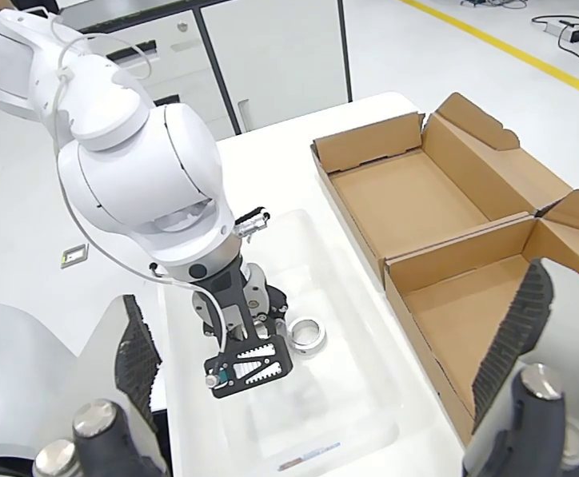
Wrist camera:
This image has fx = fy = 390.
The shallow translucent tray at (328, 415) has a depth from the camera of 0.41 meters.
Of the point at (1, 228) and the point at (205, 34), the shallower in depth is the point at (205, 34).
The estimated depth of the point at (280, 60) from the camera is 1.11 meters.
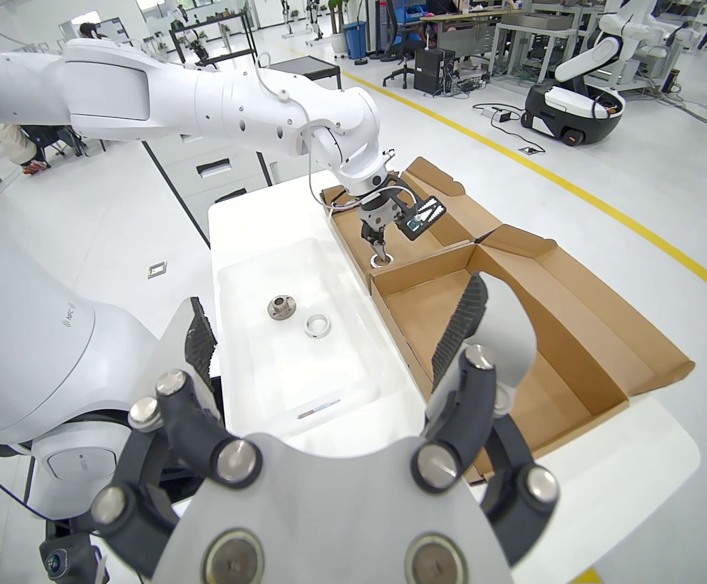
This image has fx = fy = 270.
The point at (522, 181) has a depth from the camera of 1.83 meters.
Of the point at (556, 172) and the point at (334, 559), the shallower in depth is the point at (334, 559).
The estimated depth of the point at (199, 241) from the camera is 1.80 meters.
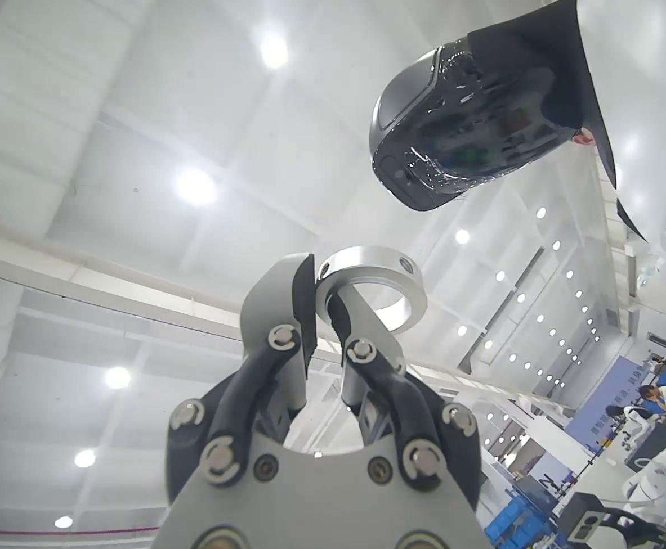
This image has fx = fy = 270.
The point at (336, 192) has a depth from the camera of 5.49 meters.
Of the point at (152, 85) and the point at (430, 102), the shallower in depth is the point at (430, 102).
The estimated depth of the point at (197, 326) from the camera is 4.50 meters.
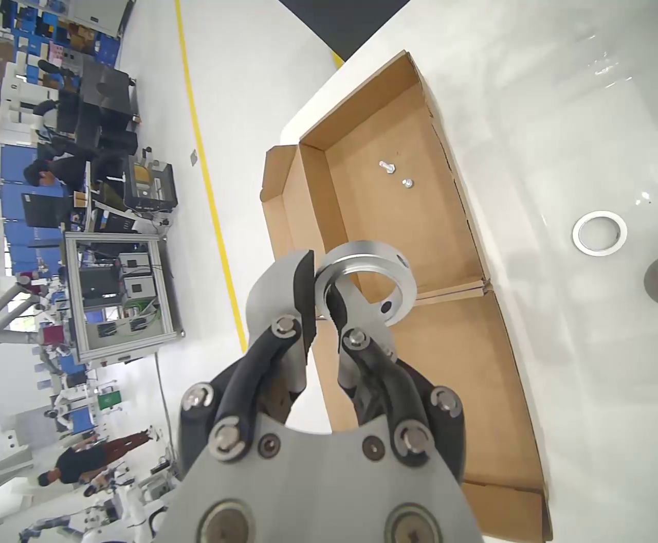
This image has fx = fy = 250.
The point at (185, 207) has a depth from the camera of 2.44 meters.
Of the point at (219, 405) and the point at (214, 278), the shallower in depth is the point at (219, 405).
The estimated depth of the point at (534, 293) from the camera is 0.29 meters.
